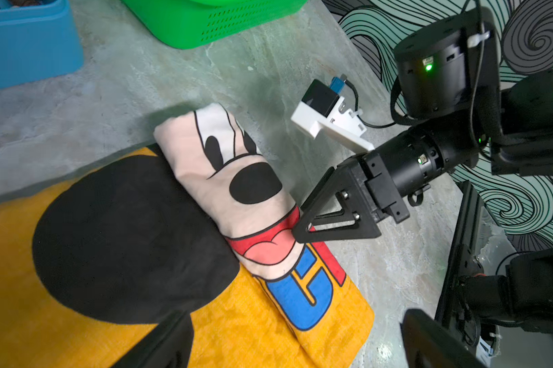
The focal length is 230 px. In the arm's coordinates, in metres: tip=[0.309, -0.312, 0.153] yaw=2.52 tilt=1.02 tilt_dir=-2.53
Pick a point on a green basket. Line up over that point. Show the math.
Green basket: pixel (191, 14)
Spot straight below the gripper: (223, 313)
Error right in the picture ≈ -0.085 m
Error up in the picture ≈ 0.269 m
Picture right, in the arm's axes = (cos(yaw), sin(yaw)) = (cos(2.52), sin(2.52)) = (-0.813, 0.582)
Picture up, in the arm's axes = (-sin(yaw), cos(yaw)) = (-0.582, -0.813)
Move = error right · picture right + error up · picture up = -0.085 · (-0.813, 0.582) + 0.269 · (-0.582, -0.813) = (-0.087, -0.268) m
Goal = tip + move = (0.309, -0.312) + (-0.087, -0.268) = (0.222, -0.580) m
Distance to move = √((-0.087)² + (-0.268)²) = 0.282 m
Lined up already (within 0.02 m)? 0.282 ≥ 0.02, so no
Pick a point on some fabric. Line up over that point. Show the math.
Fabric: pixel (220, 168)
Spot straight below the gripper: (223, 313)
Error right in the picture ≈ -0.025 m
Error up in the picture ≈ 0.125 m
Picture right, in the arm's axes = (cos(yaw), sin(yaw)) = (cos(2.52), sin(2.52)) = (-0.813, 0.582)
Picture up, in the arm's axes = (-sin(yaw), cos(yaw)) = (-0.582, -0.813)
Move = error right · picture right + error up · picture up = -0.025 · (-0.813, 0.582) + 0.125 · (-0.582, -0.813) = (-0.052, -0.116) m
Goal = tip + move = (0.309, -0.312) + (-0.052, -0.116) = (0.257, -0.428) m
Distance to move = √((-0.052)² + (-0.116)²) = 0.127 m
Lined up already (within 0.02 m)? 0.127 ≥ 0.02, so no
